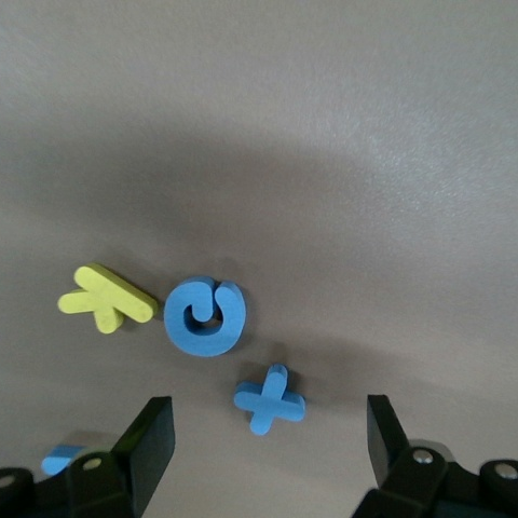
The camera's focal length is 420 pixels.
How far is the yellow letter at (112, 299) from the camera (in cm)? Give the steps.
Real size ≈ 2.2 cm
Edges: (97, 326), (124, 278)
Size in the image = √((124 − 97)² + (326 − 278)²) = 55 px
Depth = focal length × real size ÷ size in the image = 420 × 2.2 ÷ 55 = 16.8 cm
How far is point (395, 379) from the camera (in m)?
0.175
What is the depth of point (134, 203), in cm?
16.1
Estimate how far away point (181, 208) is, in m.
0.162
